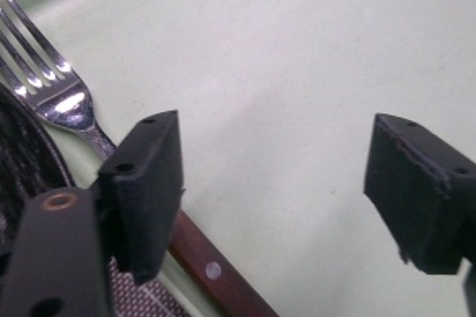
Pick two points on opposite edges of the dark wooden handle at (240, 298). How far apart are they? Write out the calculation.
Physical size ≈ 1.3 cm
Edge pixels: (224, 313), (252, 287)
Size in pixels = √((252 − 224)² + (313 − 287)²) = 38 px
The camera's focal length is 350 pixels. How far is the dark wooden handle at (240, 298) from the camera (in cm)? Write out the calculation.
Depth = focal length × physical size / size in pixels = 350 × 1.3 / 38 = 12.0 cm
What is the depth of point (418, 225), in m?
0.087
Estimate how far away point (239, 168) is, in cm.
15.4
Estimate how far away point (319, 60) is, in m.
0.179
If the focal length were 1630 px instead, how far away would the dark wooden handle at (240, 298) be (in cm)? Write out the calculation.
Depth = focal length × physical size / size in pixels = 1630 × 1.3 / 38 = 55.8 cm
